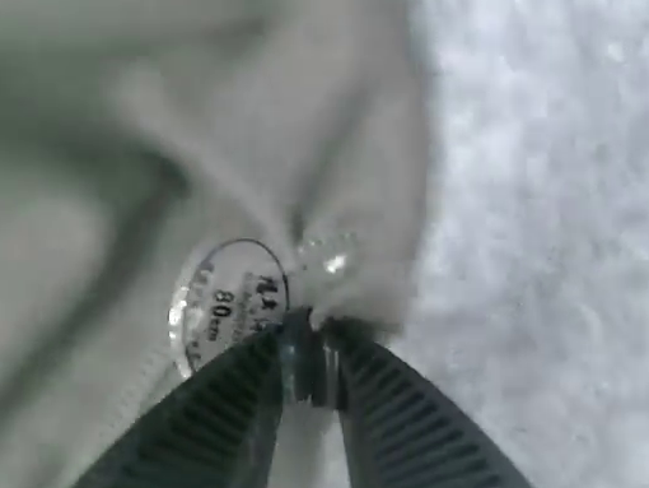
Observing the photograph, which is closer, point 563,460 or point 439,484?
point 439,484

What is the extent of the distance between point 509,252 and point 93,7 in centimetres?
10.1

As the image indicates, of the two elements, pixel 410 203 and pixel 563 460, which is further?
pixel 563 460

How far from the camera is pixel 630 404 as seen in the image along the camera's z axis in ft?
0.495

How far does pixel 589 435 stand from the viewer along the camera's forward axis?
0.498ft

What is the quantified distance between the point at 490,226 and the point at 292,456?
7.1cm

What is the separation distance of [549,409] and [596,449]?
0.81 inches

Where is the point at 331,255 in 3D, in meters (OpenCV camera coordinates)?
(0.002, 0.003, 0.127)

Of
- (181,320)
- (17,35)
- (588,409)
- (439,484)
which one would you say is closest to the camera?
(439,484)

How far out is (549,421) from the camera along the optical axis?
5.84 inches

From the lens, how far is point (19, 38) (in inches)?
4.27

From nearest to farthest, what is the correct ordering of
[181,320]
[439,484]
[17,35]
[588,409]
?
[439,484] → [17,35] → [181,320] → [588,409]

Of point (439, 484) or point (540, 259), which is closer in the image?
point (439, 484)

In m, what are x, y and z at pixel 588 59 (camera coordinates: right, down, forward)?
(0.058, -0.041, 0.124)

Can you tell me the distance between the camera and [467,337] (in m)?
0.139

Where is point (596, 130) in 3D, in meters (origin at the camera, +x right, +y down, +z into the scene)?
(0.062, -0.026, 0.129)

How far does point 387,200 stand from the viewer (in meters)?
0.123

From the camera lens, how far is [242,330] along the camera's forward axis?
13.1 centimetres

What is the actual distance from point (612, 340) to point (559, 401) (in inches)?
0.83

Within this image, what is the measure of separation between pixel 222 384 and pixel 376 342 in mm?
39

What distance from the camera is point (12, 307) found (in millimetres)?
119

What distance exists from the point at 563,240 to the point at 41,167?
4.52 inches

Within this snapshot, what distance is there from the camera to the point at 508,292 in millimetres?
137
